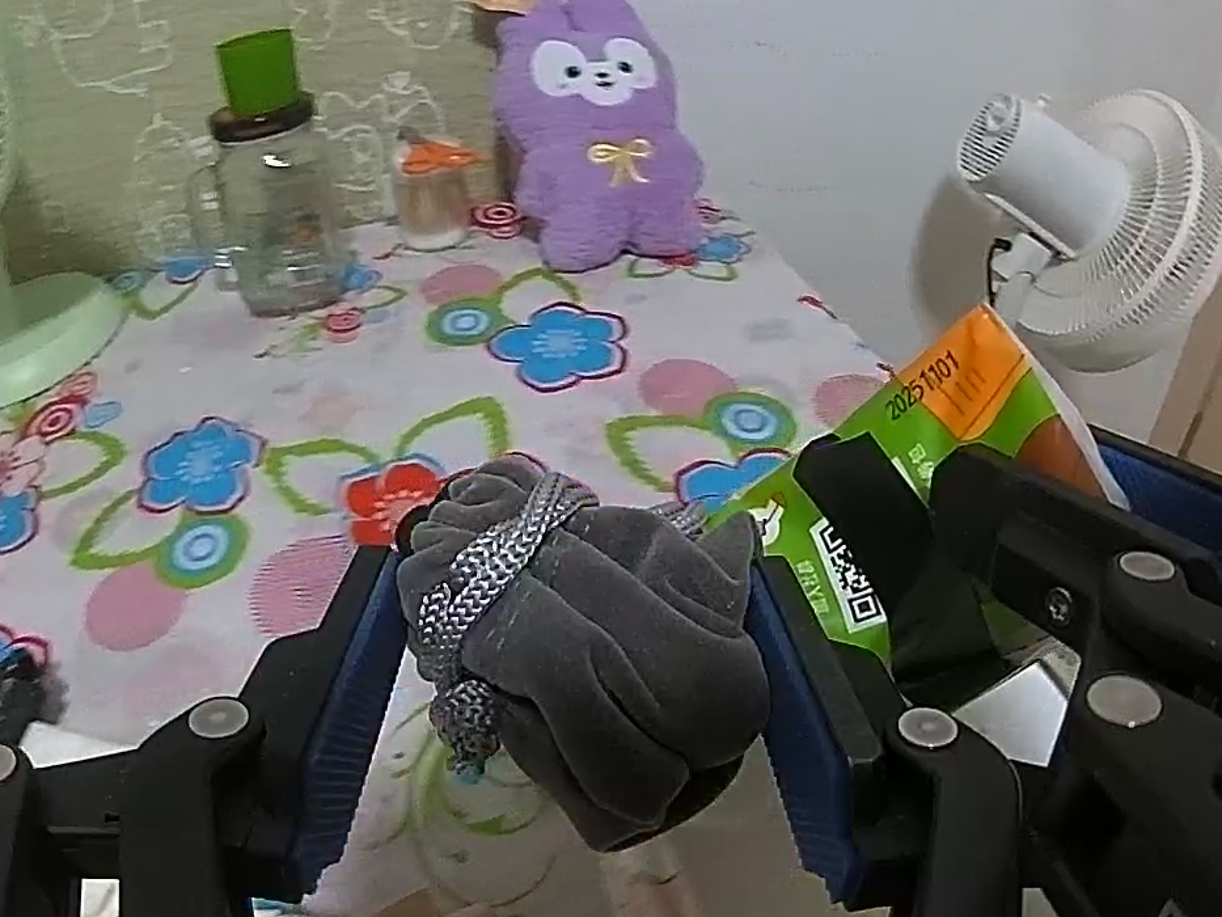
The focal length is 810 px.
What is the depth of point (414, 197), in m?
0.57
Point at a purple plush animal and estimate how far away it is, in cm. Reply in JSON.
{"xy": [583, 96], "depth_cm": 53.7}
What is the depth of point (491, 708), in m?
0.10
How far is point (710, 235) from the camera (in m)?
0.59
